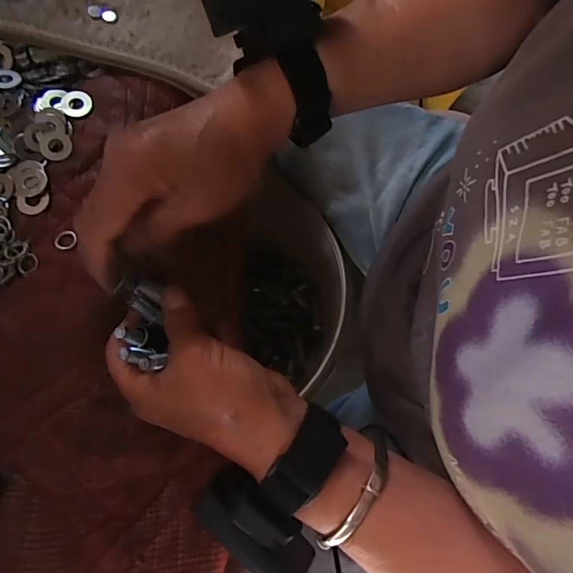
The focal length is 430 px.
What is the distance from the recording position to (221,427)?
222 mm

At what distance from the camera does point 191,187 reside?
0.733ft

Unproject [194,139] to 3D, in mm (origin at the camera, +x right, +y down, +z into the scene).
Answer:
(-46, -74, 218)

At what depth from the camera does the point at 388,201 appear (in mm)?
391

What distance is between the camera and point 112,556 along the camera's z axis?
25.7 centimetres

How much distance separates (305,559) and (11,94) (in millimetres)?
367

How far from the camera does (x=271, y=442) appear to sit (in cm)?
22.1

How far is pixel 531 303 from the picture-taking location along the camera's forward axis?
0.563 ft

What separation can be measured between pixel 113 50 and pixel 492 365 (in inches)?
13.09

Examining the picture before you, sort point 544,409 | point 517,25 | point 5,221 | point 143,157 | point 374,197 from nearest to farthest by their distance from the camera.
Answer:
point 544,409, point 143,157, point 517,25, point 5,221, point 374,197

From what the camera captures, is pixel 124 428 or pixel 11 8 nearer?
pixel 124 428

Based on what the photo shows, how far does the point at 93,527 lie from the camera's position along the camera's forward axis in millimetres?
257

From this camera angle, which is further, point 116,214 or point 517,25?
point 517,25

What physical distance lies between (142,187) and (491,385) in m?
0.18

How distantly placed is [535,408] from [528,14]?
220 mm

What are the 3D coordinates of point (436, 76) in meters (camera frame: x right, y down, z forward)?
(0.095, -0.132, 0.268)

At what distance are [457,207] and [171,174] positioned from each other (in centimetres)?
14.8

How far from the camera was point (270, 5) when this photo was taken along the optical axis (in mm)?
211

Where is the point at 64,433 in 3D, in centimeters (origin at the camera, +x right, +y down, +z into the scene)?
(-13.4, 8.9, 26.6)

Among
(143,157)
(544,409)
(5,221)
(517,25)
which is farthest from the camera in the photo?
(5,221)

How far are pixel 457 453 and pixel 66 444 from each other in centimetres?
22.1

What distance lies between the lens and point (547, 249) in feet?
0.56

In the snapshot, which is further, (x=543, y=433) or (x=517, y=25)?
(x=517, y=25)
